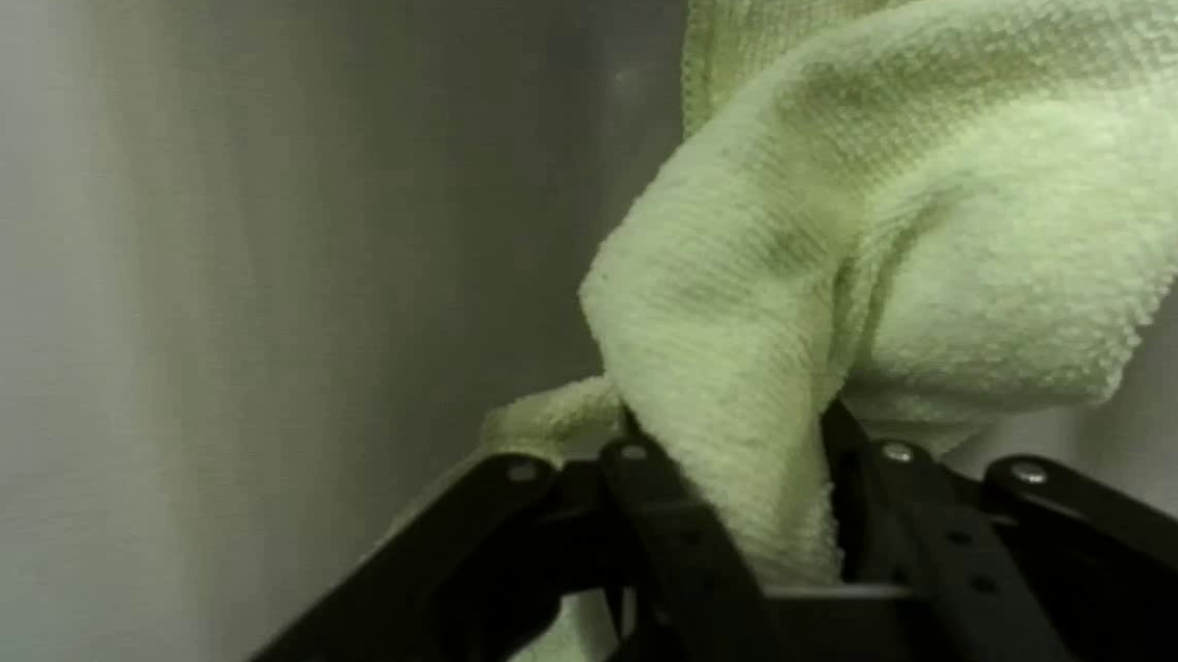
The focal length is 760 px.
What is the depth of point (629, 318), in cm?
13.2
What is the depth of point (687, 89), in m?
0.151
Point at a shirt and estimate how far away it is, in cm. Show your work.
Position in the image: (995, 280)
Edges: (684, 138), (1152, 317)
Size in the image = √((1152 − 684)² + (317 − 138)²) = 501 px
Real size ≈ 7.9 cm
Depth = focal length × real size ÷ size in the image = 760 × 7.9 ÷ 501 = 12.0 cm
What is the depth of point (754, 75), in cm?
14.3
